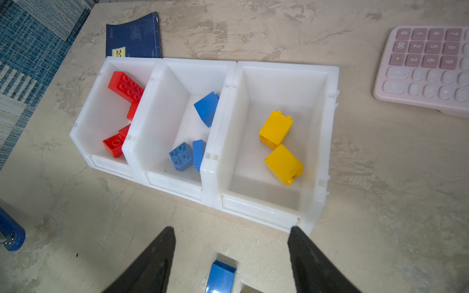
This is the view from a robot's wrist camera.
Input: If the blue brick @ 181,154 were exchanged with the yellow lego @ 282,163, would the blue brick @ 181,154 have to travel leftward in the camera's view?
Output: no
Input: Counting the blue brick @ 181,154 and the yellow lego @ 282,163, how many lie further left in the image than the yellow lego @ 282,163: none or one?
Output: one
